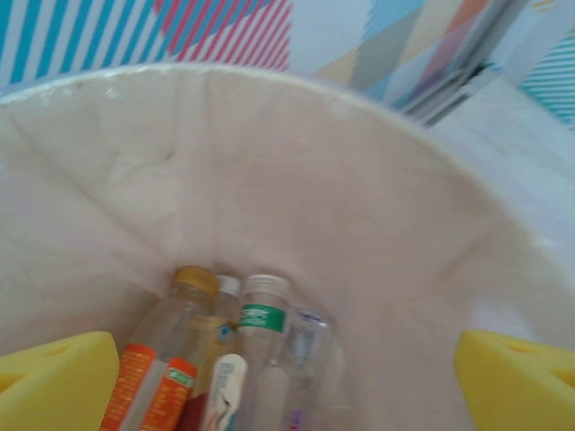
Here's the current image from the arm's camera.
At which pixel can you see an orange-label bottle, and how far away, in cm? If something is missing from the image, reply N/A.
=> column 153, row 376, 25.9 cm
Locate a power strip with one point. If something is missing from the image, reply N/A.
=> N/A
